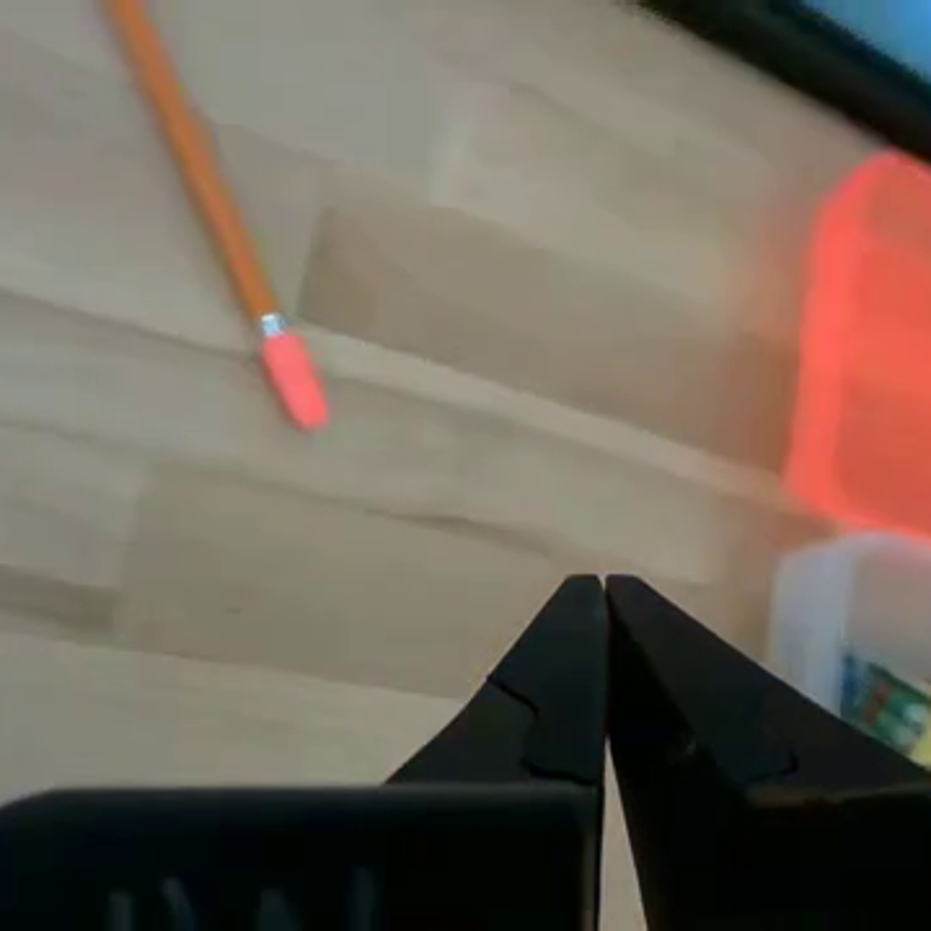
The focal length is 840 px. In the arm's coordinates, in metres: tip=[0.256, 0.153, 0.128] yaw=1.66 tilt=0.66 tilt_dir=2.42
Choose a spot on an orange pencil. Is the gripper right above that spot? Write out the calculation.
Orange pencil: at (288, 360)
Where the gripper would land: (310, 581)
Offset right in the image ~ -0.008 m
Offset up in the image ~ 0.060 m
Image right, in the arm's axes = (cos(yaw), sin(yaw)) = (cos(1.66), sin(1.66)) = (-0.089, 0.996)
Image up, in the arm's axes = (-sin(yaw), cos(yaw)) = (-0.996, -0.089)
Move = offset right * image right + offset up * image up = -0.008 * (-0.089, 0.996) + 0.060 * (-0.996, -0.089) = (-0.059, -0.013) m
Goal = tip + move = (0.256, 0.153) + (-0.059, -0.013) = (0.197, 0.140) m
Distance to move = sqrt((-0.059)**2 + (-0.013)**2) = 0.060 m
Lined up (within 0.02 m)? 0.060 >= 0.02, so no
